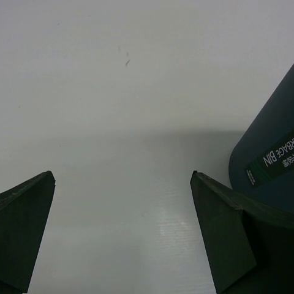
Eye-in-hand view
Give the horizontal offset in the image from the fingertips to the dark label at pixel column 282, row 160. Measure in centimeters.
13.8 centimeters to the right.

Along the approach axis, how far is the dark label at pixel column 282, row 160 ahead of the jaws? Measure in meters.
0.042 meters.

